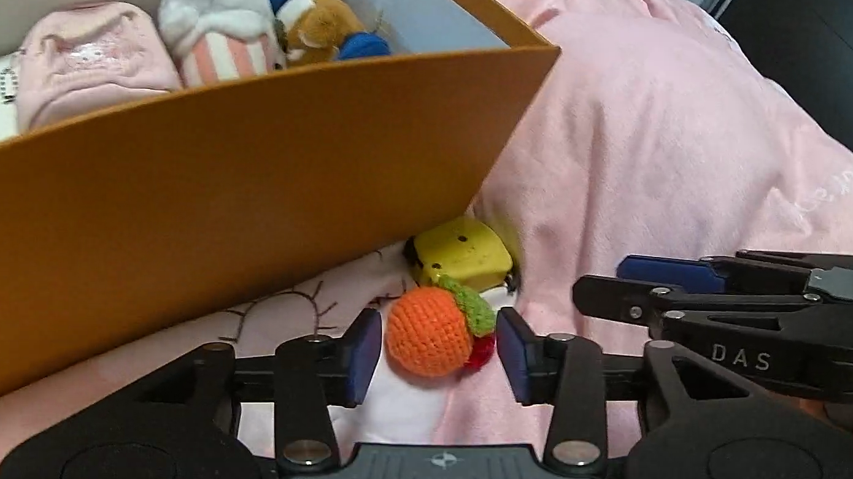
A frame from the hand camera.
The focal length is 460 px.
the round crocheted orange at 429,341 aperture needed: 3.8 centimeters
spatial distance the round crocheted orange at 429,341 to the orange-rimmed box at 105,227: 13.5 centimeters
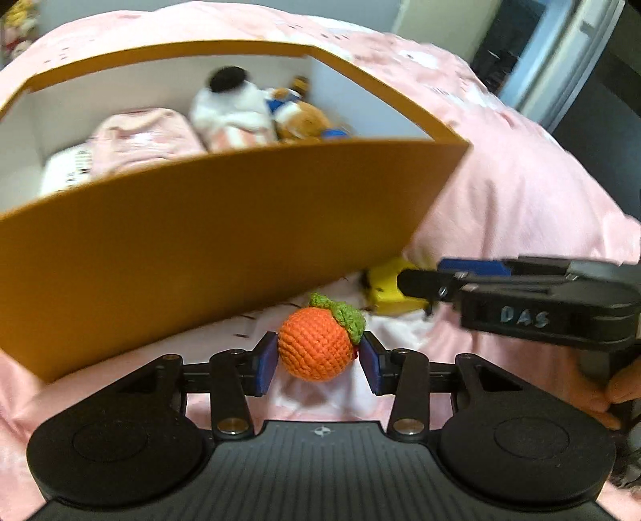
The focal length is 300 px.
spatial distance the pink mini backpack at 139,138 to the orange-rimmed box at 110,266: 13.9 centimeters
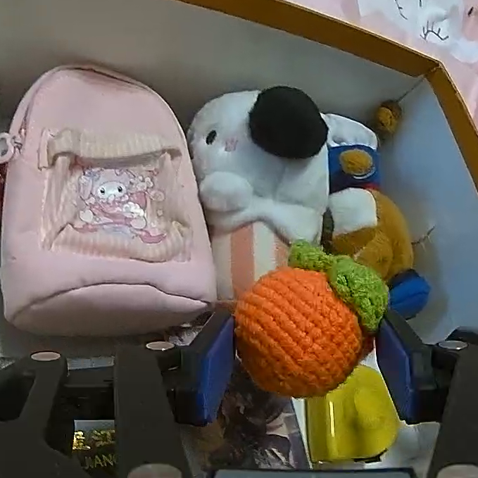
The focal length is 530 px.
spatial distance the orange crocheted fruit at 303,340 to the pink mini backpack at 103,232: 9.7 centimeters
